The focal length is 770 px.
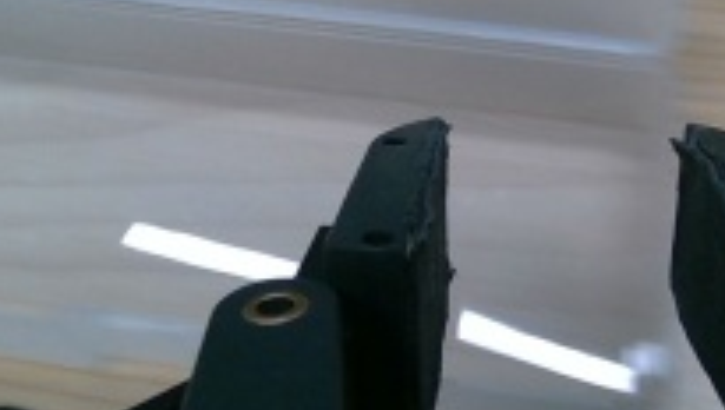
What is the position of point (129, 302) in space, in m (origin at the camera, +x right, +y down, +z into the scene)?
(-0.042, 0.018, 0.151)

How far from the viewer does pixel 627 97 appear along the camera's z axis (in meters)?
0.162

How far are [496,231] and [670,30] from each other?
68mm

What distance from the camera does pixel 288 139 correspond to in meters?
0.168

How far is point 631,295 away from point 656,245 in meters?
0.012

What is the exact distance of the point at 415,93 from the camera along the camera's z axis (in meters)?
0.171

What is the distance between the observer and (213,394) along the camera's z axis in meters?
0.065

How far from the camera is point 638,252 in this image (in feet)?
0.466

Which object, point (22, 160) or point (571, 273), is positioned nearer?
point (571, 273)

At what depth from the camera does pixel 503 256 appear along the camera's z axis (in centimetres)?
14.6

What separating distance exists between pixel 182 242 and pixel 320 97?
0.141ft

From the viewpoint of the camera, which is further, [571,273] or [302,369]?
[571,273]

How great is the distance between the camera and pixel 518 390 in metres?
0.132

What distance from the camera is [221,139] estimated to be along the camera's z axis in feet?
0.557

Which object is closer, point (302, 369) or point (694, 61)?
point (302, 369)

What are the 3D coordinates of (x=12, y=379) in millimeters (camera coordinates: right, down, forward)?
(-59, 30, 146)

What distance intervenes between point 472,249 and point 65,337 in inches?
2.94

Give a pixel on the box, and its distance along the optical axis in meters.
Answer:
[192,143], 0.170 meters
